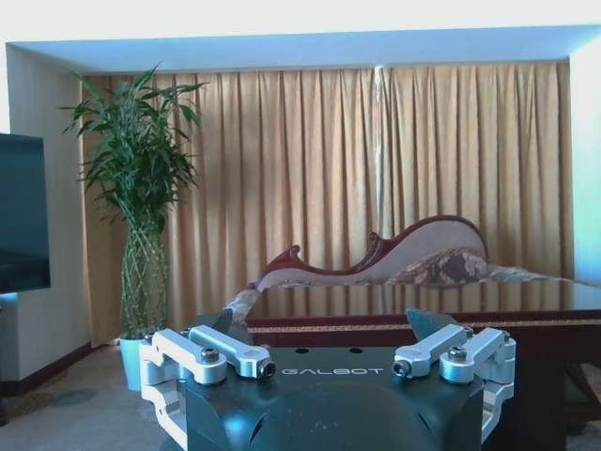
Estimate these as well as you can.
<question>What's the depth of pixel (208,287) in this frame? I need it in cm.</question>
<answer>316.8</answer>
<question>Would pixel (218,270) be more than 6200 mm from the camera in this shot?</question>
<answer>No.</answer>
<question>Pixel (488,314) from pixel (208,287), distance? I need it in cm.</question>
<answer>253.9</answer>
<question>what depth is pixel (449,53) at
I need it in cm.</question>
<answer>275.6</answer>
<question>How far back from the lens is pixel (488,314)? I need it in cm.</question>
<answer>101.7</answer>
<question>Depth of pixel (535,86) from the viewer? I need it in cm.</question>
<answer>317.5</answer>
